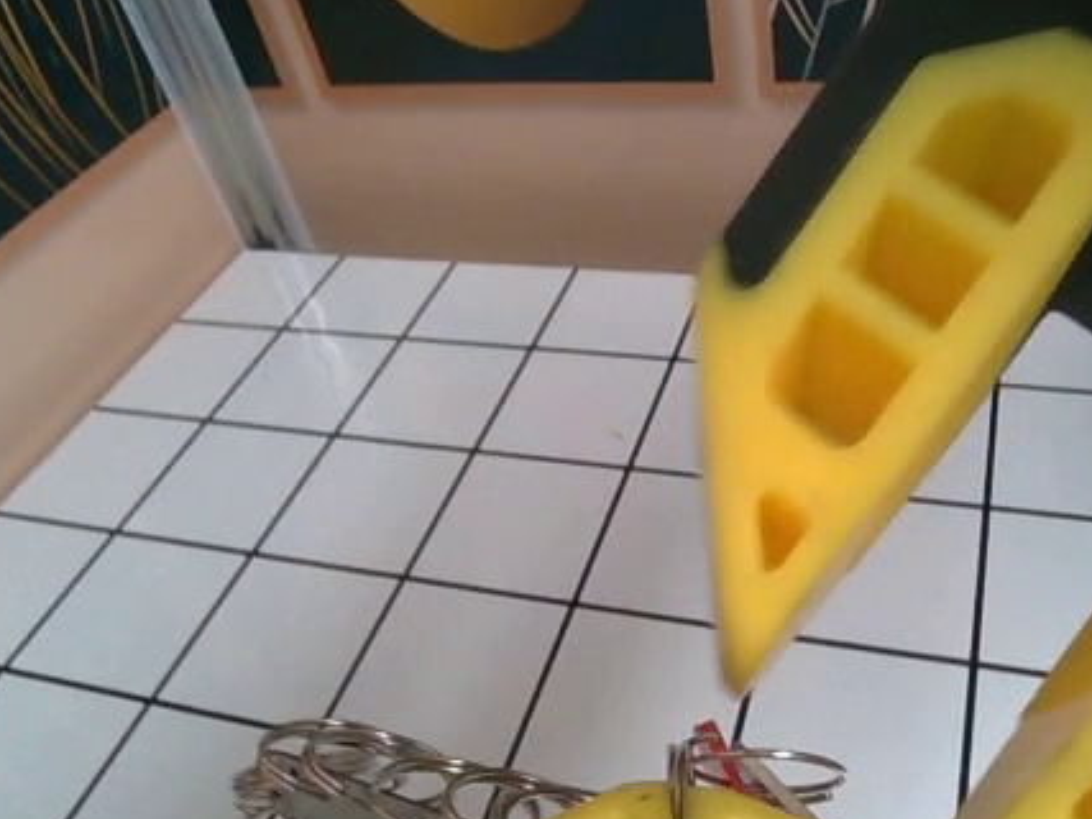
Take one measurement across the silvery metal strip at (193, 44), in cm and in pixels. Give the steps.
Real size ≈ 6.0 cm
Endpoints: (150, 66), (222, 31)
Apparent size = √((222 - 150)² + (66 - 31)²) = 80 px
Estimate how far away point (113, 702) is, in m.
0.521
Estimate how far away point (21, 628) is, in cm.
56.6
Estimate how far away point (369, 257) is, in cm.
79.9
